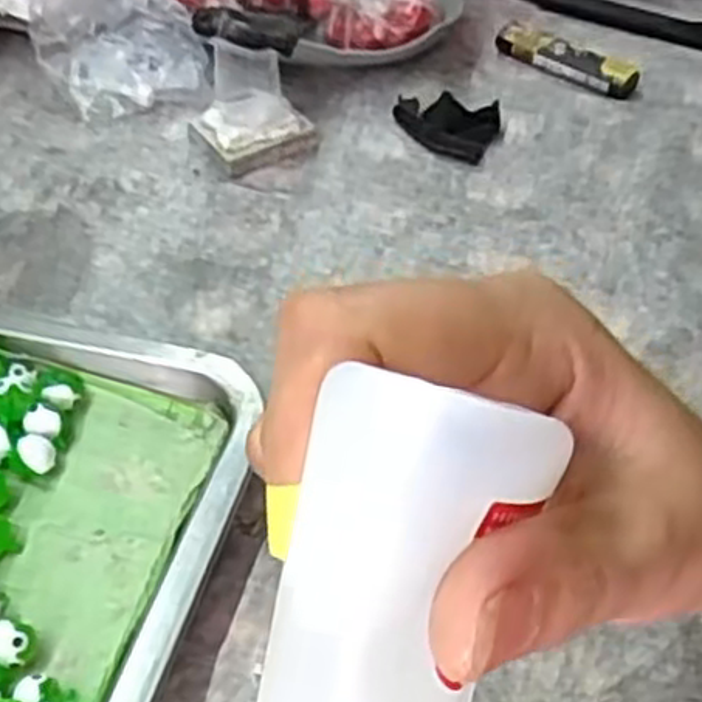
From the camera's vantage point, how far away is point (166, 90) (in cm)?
52.5

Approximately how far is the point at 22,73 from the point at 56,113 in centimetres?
3.3

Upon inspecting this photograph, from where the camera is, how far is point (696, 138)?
50.4 centimetres

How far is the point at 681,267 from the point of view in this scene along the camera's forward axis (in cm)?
43.5

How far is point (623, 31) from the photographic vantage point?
0.57 metres

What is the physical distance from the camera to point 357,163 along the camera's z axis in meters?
0.50

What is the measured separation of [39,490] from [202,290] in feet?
0.38

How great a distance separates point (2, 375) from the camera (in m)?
0.37

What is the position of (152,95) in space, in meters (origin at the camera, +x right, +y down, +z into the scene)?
(-0.097, -0.124, 0.522)

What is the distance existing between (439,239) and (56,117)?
20.4cm

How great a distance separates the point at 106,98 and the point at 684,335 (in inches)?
12.00

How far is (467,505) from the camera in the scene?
0.13 m

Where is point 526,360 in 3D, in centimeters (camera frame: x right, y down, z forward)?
(2.8, 0.2, 15.7)

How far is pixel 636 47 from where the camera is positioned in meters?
0.56

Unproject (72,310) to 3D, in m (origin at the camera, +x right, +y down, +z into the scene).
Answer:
(-0.114, -0.014, 0.423)

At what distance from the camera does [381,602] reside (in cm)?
12.7
